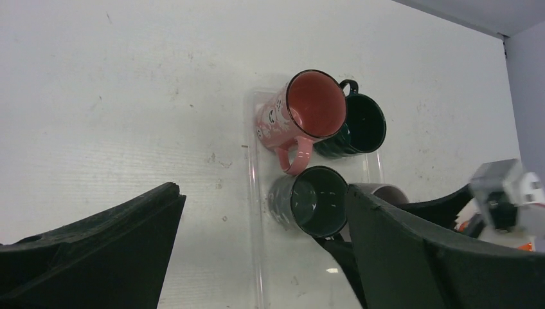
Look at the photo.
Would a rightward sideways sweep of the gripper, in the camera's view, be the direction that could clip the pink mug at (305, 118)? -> yes
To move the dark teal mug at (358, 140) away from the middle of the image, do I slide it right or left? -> right
